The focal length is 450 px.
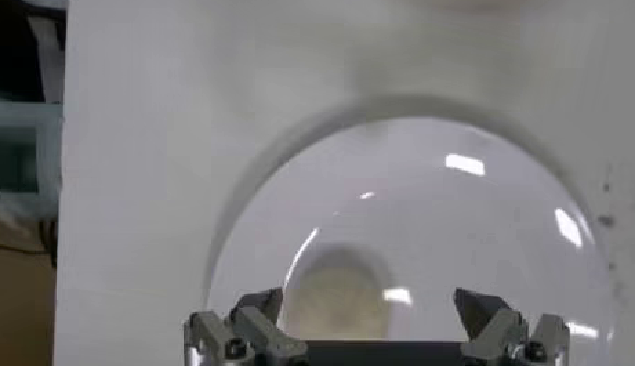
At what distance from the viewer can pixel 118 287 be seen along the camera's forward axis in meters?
0.336

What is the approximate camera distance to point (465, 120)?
0.339 meters

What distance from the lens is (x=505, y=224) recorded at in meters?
0.335

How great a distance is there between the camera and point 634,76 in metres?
0.345

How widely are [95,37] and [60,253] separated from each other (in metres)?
0.158

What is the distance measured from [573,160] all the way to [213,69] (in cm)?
28.5

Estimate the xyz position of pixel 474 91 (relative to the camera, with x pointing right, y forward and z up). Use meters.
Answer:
(0.121, 0.341, 0.070)

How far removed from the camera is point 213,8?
342 millimetres

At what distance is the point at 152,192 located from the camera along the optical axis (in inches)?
13.30

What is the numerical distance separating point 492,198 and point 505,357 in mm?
200

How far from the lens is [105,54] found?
34.1cm

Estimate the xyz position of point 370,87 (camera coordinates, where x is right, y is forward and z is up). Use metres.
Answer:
(0.041, 0.341, 0.072)

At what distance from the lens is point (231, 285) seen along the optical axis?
1.088 feet

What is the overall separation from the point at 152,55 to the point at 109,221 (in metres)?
0.125

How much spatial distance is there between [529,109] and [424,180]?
0.101m

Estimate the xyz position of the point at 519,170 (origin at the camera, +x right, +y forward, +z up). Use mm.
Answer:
(154, 334, 9)

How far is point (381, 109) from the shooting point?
33.9 centimetres

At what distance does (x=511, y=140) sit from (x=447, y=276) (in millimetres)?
115
